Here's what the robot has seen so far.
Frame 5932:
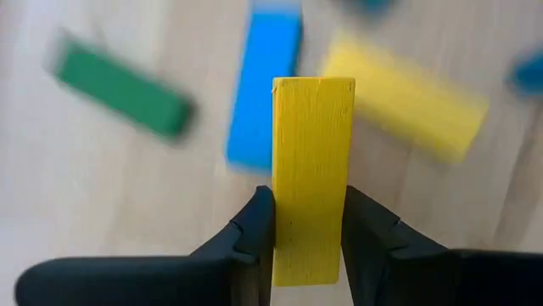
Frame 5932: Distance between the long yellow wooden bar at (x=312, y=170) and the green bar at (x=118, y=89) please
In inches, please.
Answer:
4 inches
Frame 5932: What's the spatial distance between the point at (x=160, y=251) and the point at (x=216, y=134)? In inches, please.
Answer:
3 inches
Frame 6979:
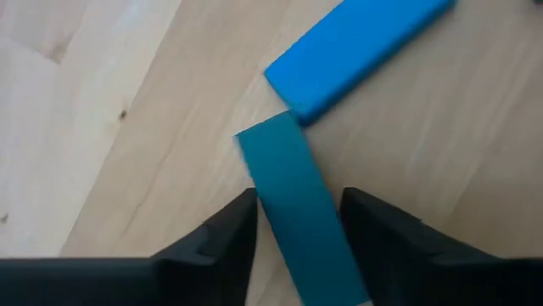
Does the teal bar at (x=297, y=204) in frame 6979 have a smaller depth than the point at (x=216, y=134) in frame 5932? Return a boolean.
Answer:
True
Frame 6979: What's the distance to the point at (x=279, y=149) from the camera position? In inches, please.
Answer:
4 inches
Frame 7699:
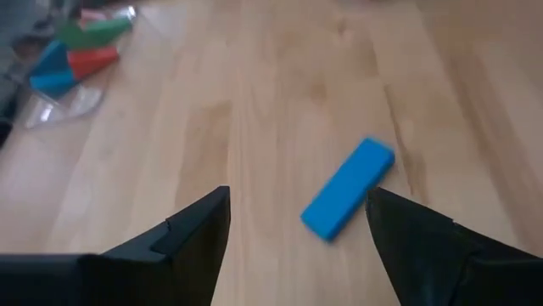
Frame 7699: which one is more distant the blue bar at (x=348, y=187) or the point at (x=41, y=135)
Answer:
The point at (x=41, y=135)
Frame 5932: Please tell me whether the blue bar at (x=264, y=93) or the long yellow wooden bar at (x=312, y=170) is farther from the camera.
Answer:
The blue bar
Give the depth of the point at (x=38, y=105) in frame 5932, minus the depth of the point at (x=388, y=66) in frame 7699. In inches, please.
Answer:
-3 inches
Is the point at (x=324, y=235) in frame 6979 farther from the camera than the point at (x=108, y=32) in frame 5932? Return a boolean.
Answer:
False
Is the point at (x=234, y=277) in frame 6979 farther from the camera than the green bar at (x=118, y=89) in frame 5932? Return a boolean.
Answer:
False
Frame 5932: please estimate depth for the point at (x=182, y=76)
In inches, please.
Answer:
6 inches
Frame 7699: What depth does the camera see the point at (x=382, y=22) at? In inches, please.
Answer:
11 inches
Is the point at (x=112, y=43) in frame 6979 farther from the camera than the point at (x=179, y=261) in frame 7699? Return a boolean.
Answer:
True
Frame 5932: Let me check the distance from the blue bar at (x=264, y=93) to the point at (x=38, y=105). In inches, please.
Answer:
5 inches
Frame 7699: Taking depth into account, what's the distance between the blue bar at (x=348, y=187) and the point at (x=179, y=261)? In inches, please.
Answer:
6 inches
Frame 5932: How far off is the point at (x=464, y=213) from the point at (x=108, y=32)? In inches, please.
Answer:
8 inches
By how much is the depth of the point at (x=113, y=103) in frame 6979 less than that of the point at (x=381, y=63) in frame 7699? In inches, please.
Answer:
5 inches
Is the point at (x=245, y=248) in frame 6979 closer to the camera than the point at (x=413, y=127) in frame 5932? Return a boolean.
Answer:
True
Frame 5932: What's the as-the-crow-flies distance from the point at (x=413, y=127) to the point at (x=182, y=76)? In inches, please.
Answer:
5 inches
